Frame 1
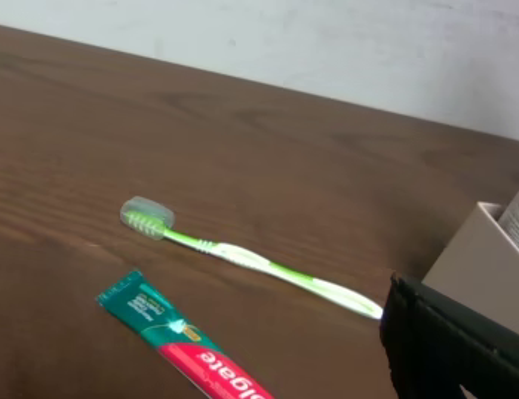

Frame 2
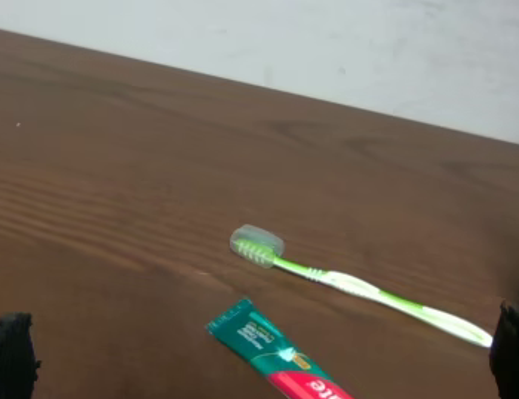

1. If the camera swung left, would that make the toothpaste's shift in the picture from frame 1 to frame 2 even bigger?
yes
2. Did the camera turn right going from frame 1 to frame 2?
no
